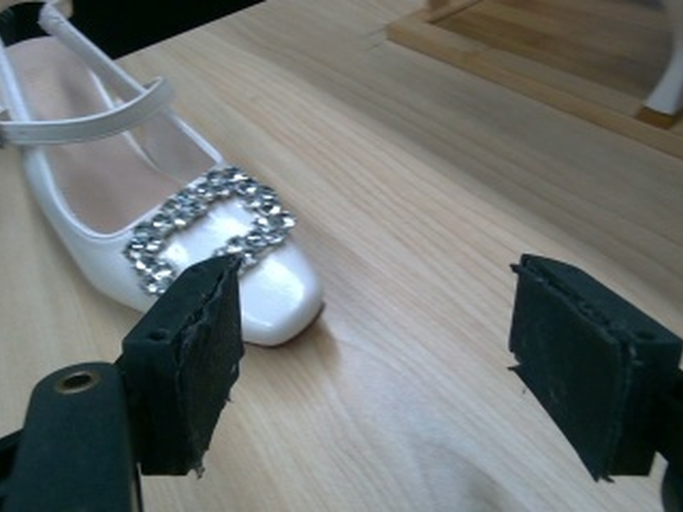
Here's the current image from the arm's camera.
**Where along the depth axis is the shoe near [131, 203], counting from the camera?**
20.0 cm

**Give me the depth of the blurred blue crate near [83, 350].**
No blurred blue crate visible

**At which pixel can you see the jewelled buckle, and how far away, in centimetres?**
[210, 227], 16.8 cm

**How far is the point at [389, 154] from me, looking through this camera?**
25.2 cm

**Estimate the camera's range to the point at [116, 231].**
18.6 cm

